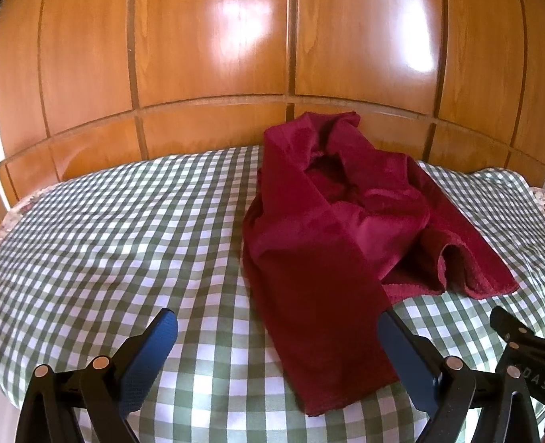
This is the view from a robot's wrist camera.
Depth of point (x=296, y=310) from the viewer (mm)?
201
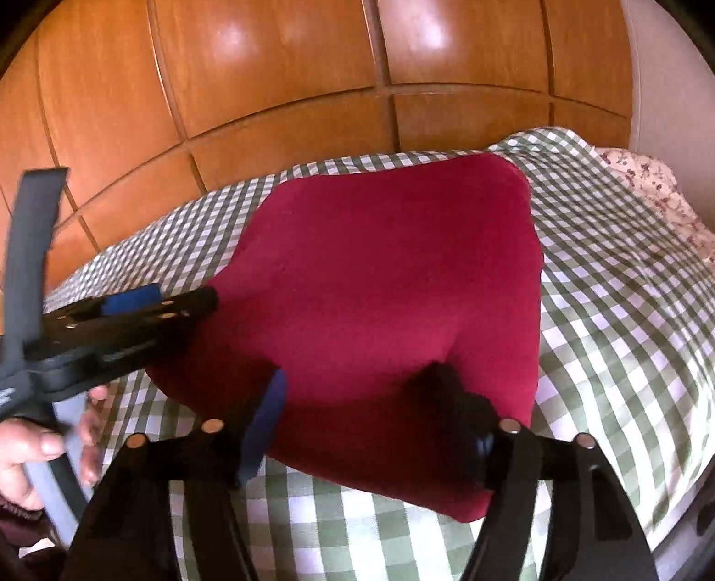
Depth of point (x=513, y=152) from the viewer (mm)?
439
